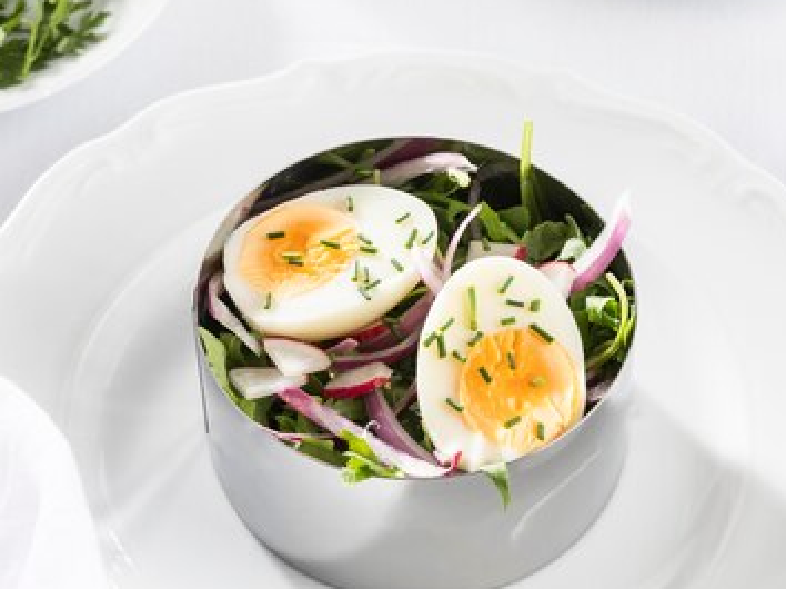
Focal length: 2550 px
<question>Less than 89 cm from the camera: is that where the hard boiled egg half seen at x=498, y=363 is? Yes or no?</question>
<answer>Yes.</answer>
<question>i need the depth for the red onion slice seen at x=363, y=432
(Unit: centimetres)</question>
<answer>55.1 cm.</answer>
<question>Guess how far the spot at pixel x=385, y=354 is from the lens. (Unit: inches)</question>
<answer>22.6 in.</answer>
